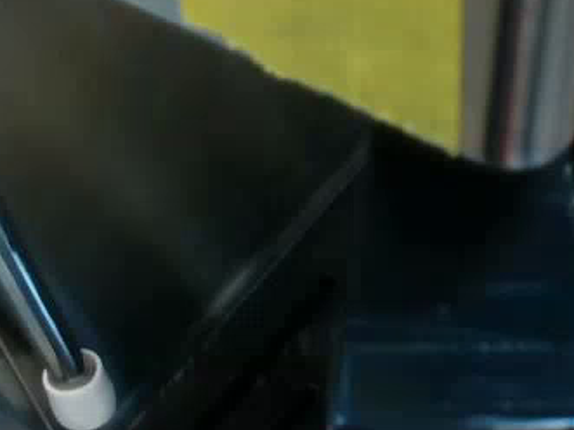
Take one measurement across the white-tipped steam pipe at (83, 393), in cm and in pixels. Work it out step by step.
Real size ≈ 1.4 cm
Edges: (50, 410), (110, 380)
Apparent size = √((110 - 50)² + (410 - 380)²) = 67 px
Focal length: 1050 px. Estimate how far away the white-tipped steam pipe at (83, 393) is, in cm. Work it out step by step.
Depth = focal length · real size / apparent size = 1050 · 1.4 / 67 = 21.9 cm
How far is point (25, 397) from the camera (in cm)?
22.3
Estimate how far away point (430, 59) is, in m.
0.08
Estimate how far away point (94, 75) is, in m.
0.20
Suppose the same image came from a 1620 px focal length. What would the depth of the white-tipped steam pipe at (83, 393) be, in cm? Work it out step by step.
Depth = focal length · real size / apparent size = 1620 · 1.4 / 67 = 33.9 cm
